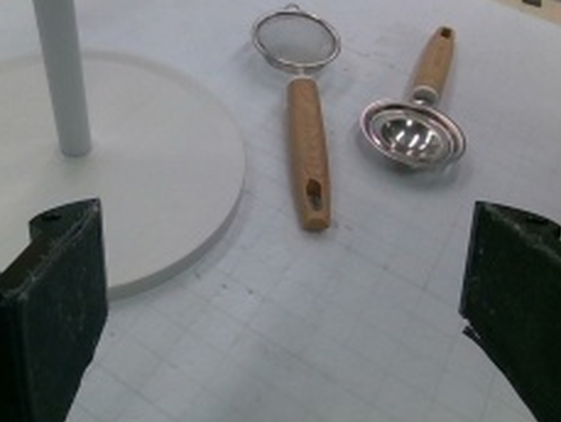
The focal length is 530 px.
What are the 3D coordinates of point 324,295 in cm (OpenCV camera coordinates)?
(2.3, 4.6, 29.3)

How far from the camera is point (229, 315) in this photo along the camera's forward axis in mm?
273

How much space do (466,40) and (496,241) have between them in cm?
46.1

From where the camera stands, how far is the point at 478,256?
102mm

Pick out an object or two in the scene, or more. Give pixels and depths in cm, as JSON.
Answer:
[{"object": "steel measuring scoop", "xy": [410, 128], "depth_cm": 38.5}, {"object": "small strainer", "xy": [302, 99], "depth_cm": 36.8}]

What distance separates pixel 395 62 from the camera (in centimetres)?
46.1

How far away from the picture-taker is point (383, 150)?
0.36m

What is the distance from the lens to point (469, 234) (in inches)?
13.53

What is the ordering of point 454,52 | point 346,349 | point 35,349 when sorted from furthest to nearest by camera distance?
point 454,52 → point 346,349 → point 35,349

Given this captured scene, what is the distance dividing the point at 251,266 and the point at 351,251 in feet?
0.20

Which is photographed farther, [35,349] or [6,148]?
[6,148]

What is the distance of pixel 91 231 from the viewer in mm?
91

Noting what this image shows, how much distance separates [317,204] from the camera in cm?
32.3

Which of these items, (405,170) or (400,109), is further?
(400,109)

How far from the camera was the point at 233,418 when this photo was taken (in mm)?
239

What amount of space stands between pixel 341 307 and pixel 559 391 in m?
0.21

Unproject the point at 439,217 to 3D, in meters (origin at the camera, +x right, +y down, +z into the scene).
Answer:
(0.100, 0.004, 0.349)

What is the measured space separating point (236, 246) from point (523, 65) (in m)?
0.34
